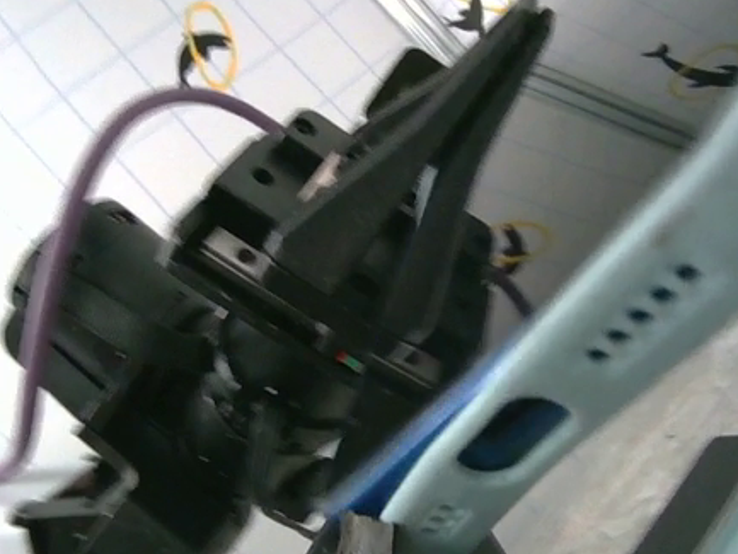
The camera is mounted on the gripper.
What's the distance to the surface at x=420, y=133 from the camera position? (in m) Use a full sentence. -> The surface at x=420, y=133 has a depth from the camera of 0.150 metres.
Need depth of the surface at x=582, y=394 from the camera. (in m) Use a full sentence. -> The distance between the lens and the surface at x=582, y=394 is 0.059 metres.
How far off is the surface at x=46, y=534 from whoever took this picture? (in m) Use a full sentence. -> The depth of the surface at x=46, y=534 is 0.248 metres.
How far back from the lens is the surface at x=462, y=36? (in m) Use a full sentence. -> The camera depth at the surface at x=462, y=36 is 0.853 metres.
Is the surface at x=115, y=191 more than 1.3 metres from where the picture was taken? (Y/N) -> N
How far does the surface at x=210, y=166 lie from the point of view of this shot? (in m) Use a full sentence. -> By my estimate, the surface at x=210, y=166 is 0.796 metres from the camera.
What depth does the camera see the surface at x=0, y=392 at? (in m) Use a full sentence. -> By my estimate, the surface at x=0, y=392 is 0.705 metres from the camera.
